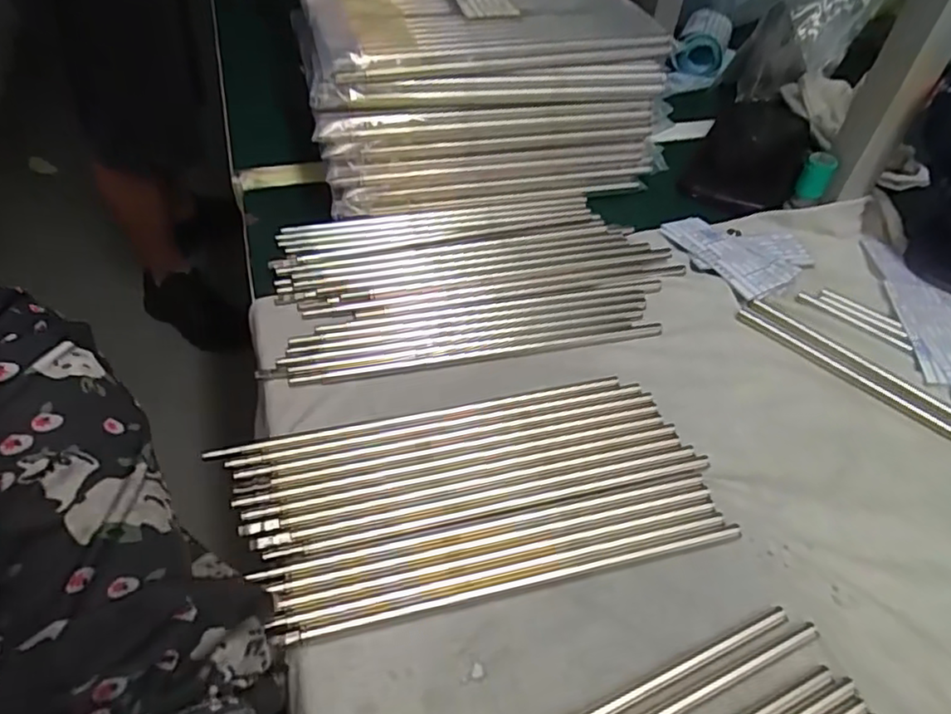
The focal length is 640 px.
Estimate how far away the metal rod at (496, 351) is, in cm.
40.0
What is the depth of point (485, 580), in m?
0.302
